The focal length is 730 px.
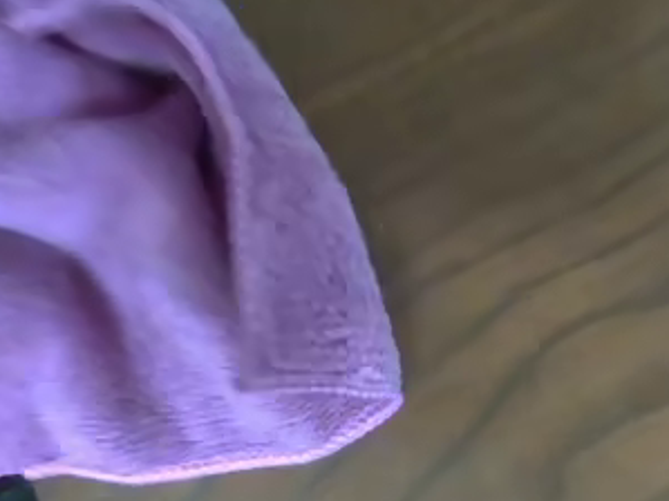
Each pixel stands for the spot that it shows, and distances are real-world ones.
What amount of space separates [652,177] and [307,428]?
0.11m

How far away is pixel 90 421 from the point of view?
18.5 cm

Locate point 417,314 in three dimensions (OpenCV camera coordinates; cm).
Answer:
(2.2, 1.6, 18.5)

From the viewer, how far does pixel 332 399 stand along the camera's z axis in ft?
0.56

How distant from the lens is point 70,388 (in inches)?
7.26

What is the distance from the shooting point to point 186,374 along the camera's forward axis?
18.3 centimetres

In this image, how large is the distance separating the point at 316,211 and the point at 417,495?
7.7 centimetres

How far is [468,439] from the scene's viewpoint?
0.18m

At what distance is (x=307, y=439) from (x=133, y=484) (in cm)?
4.8

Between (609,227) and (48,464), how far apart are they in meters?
0.15

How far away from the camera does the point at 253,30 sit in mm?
197

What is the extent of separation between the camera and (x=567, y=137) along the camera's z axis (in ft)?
0.61

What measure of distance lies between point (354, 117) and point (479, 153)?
0.112 ft

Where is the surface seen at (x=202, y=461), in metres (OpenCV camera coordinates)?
(-0.033, 0.053, 0.183)

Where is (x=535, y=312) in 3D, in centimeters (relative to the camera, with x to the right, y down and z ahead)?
(5.2, 1.6, 18.2)

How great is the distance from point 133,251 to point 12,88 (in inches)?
1.99

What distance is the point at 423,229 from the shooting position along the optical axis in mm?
187

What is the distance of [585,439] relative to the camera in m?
0.18
